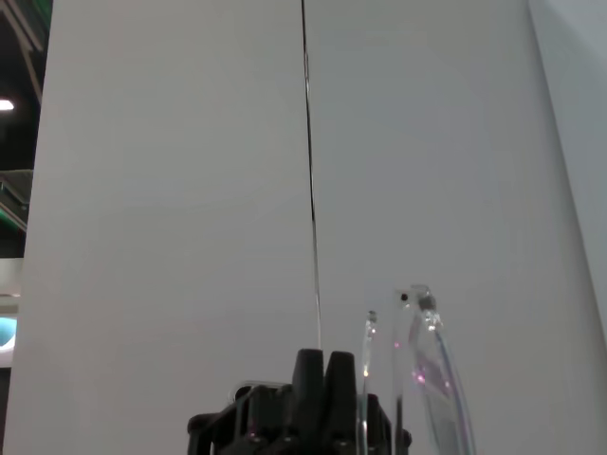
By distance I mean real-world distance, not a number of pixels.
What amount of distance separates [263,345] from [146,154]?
308 millimetres

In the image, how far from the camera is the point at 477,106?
81.6 cm

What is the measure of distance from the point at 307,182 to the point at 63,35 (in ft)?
1.37

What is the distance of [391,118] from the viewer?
0.81 metres

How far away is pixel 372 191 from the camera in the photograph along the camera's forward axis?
78.7 centimetres

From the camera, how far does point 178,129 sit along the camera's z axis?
0.80m

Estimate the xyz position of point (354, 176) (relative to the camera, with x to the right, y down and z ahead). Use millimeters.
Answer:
(61, -72, 790)

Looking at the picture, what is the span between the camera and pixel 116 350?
2.438 feet

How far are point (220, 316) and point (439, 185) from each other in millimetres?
345

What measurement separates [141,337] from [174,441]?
13.5 centimetres

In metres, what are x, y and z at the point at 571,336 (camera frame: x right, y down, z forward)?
(0.340, 0.141, 0.754)

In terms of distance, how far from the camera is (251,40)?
2.737ft

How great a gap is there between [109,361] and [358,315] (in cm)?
32.5

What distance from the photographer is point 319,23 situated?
0.84 meters

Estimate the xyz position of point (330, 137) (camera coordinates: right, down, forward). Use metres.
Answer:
(0.029, -0.127, 0.801)

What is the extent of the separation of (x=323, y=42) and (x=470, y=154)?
266 mm

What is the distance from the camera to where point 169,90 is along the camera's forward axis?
0.81 m

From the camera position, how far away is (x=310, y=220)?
779 mm
